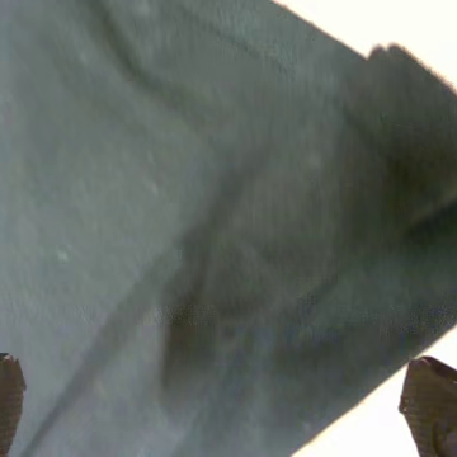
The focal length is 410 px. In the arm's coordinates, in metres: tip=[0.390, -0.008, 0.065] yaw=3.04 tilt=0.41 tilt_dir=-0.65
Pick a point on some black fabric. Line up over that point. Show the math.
Black fabric: pixel (199, 208)
Going straight down, the gripper lands at: (277, 277)
Offset right in the picture ≈ -0.033 m
Offset up in the picture ≈ 0.025 m
Picture right, in the arm's axes = (cos(yaw), sin(yaw)) = (cos(3.04), sin(3.04)) = (-0.995, 0.101)
Picture up, in the arm's axes = (-sin(yaw), cos(yaw)) = (-0.101, -0.995)
Move = offset right · picture right + offset up · picture up = -0.033 · (-0.995, 0.101) + 0.025 · (-0.101, -0.995) = (0.030, -0.028) m
Goal = tip + move = (0.390, -0.008) + (0.030, -0.028) = (0.420, -0.036) m
Distance to move = √(0.030² + (-0.028)²) = 0.041 m
Lined up to begin with (within 0.02 m)? 0.041 ≥ 0.02, so no
